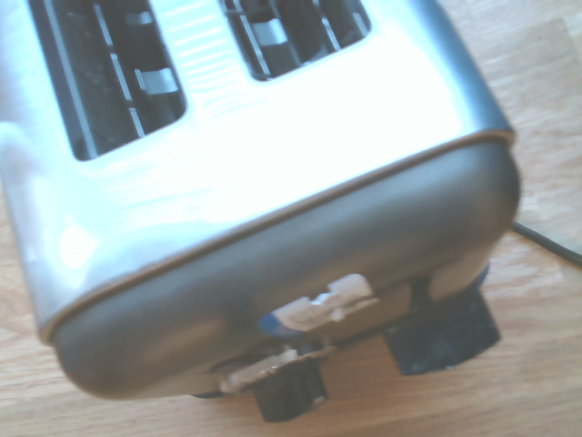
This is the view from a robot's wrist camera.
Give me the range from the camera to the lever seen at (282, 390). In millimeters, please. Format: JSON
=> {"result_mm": 237}
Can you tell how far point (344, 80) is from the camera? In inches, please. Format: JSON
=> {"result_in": 5.9}
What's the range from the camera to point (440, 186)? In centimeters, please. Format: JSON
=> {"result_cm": 14.3}
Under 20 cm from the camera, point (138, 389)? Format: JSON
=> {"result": true}
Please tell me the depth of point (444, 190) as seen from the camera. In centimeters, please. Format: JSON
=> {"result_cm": 14.3}
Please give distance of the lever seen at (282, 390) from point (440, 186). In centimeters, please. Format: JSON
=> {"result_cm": 13.3}
